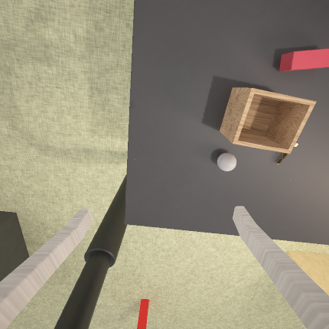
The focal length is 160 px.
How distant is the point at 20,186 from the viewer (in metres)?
1.303

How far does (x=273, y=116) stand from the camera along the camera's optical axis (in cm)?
30.8

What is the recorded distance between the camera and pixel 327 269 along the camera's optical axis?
136.0 cm

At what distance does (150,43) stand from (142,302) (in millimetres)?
2369

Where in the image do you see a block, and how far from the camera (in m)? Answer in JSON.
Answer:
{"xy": [308, 59], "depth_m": 0.239}

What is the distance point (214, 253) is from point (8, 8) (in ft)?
7.062

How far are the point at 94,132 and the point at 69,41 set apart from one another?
492mm

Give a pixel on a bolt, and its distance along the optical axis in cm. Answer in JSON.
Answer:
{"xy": [284, 155], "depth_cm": 34.1}

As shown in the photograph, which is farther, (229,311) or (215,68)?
(229,311)

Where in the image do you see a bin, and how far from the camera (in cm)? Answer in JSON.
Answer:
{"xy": [265, 119], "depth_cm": 31.4}

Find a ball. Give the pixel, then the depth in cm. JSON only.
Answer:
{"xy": [226, 162], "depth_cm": 32.4}

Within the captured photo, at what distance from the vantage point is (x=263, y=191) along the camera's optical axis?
0.394 meters

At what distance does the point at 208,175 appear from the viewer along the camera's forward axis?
0.382m

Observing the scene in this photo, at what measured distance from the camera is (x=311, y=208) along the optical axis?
1.351 ft

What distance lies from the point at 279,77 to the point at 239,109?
0.123 m

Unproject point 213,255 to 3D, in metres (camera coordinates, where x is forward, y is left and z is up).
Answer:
(1.570, -0.480, -0.861)

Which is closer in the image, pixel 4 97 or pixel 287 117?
pixel 287 117

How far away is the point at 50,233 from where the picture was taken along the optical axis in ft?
4.949

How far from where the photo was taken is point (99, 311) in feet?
6.757

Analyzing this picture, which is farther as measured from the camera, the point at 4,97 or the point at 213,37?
the point at 4,97

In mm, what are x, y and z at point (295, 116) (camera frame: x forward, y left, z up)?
(252, -221, 81)
